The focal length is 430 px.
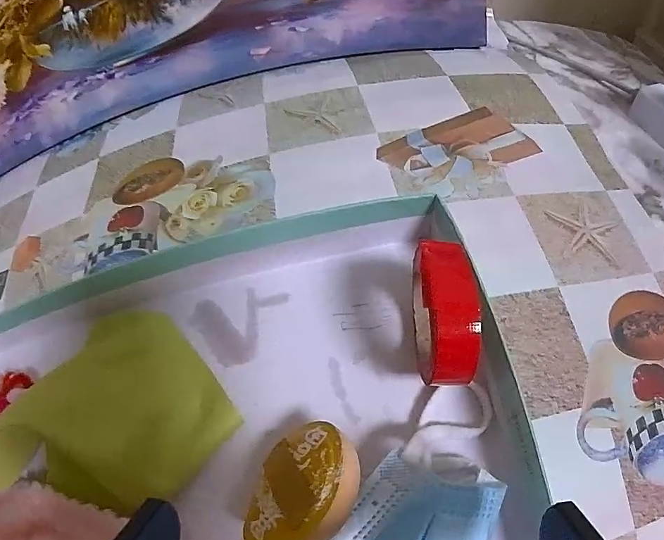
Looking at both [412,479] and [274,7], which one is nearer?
[412,479]

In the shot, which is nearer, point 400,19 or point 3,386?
point 3,386

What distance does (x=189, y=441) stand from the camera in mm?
163

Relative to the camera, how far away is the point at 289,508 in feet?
0.403

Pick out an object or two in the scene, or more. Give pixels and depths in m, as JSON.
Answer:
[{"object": "green cloth", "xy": [123, 407], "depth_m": 0.162}, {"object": "teal-rimmed box", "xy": [525, 444], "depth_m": 0.135}, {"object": "sealed jelly cup", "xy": [303, 488], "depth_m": 0.124}, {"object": "red tape roll", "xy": [447, 322], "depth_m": 0.134}]

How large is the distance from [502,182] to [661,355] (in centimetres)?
13.1

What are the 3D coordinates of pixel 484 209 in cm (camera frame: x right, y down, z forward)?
(8.2, -3.6, 22.7)

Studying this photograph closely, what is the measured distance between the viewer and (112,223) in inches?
10.06

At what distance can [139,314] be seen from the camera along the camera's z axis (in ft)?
0.677

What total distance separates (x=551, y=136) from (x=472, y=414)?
20.3cm

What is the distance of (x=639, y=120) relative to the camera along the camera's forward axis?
0.886 feet

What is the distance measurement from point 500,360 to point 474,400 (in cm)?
2.5

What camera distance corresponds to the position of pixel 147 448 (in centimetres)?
15.7

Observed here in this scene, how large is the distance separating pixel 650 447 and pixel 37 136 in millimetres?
496

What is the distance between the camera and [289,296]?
0.206 meters

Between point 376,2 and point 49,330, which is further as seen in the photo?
point 376,2

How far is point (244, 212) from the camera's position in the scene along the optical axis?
9.49 inches

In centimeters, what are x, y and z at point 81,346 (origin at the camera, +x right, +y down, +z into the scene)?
(-13.6, 3.4, 20.4)
